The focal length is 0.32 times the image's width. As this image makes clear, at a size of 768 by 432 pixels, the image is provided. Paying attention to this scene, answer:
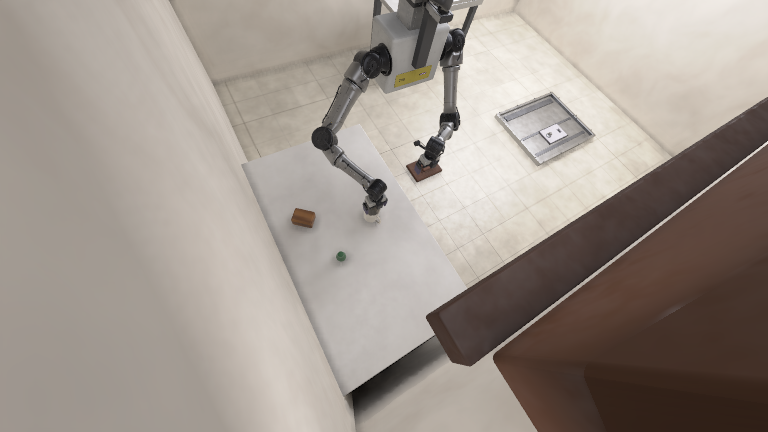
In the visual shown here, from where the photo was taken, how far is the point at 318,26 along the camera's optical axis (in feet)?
9.538

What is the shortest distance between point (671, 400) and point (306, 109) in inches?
124.08

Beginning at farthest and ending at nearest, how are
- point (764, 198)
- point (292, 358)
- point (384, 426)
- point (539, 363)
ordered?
point (384, 426), point (292, 358), point (764, 198), point (539, 363)

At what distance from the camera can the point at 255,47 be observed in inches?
108.78

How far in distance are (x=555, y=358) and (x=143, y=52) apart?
84.3 centimetres

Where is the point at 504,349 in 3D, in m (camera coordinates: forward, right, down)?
(0.351, 0.157, 0.174)

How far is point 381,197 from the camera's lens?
128.6cm

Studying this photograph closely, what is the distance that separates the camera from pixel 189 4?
2229mm

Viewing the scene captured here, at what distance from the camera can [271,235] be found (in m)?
1.406

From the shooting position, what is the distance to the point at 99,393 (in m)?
0.133

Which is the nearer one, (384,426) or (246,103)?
(384,426)

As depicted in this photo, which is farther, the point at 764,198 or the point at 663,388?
the point at 764,198

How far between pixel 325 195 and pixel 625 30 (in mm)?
4136

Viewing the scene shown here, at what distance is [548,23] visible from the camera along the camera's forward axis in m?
3.860

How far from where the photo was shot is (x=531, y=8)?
3972 mm

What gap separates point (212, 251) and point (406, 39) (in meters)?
1.119

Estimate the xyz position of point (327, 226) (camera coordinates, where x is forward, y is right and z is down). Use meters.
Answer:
(1.502, -0.314, 0.058)

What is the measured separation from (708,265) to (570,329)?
0.135 metres

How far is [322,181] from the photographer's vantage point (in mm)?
1615

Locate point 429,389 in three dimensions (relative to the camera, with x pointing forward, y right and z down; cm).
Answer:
(102.4, 17.2, 65.7)

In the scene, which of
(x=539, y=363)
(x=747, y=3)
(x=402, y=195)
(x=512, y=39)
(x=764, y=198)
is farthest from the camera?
(x=512, y=39)

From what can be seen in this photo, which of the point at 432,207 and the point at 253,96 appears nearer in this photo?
the point at 432,207

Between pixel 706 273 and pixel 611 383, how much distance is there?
0.151 meters
